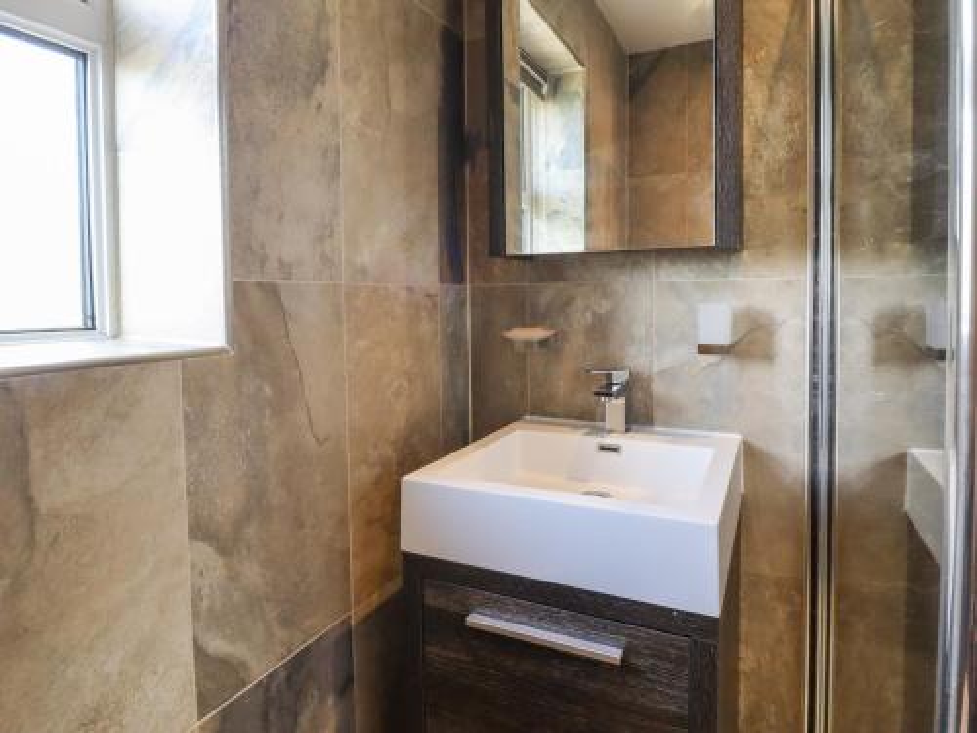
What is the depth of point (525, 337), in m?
1.455
